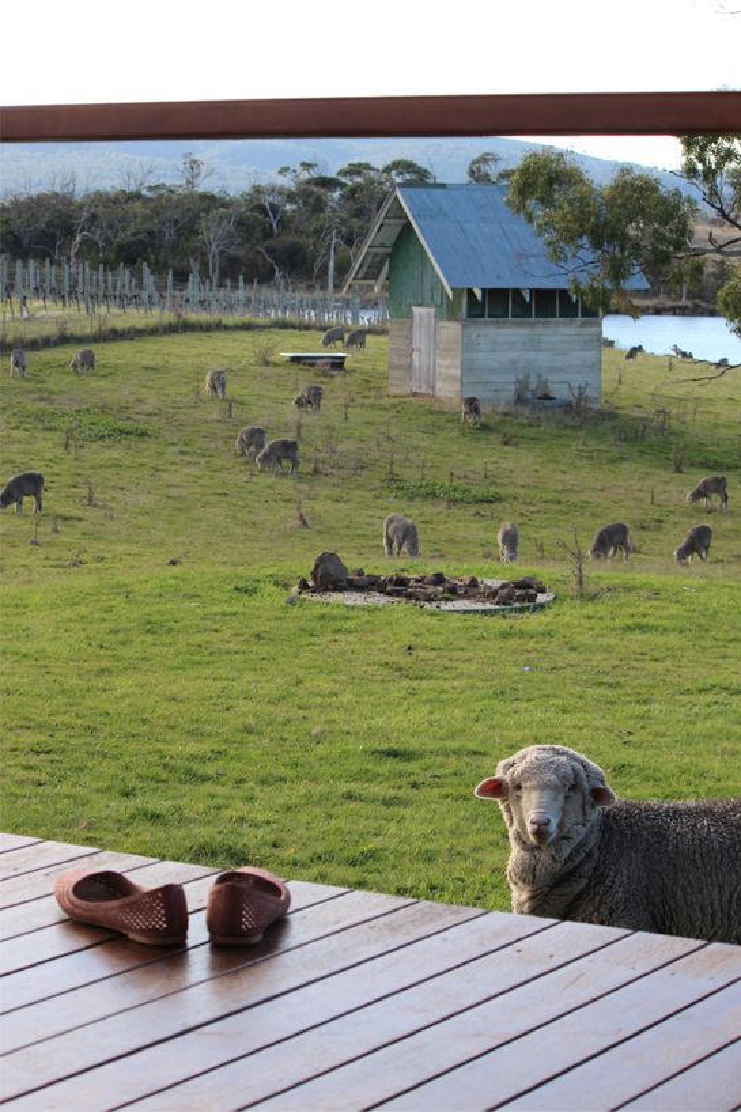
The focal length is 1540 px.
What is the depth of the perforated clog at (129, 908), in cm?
251.4
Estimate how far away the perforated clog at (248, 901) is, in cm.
252.1
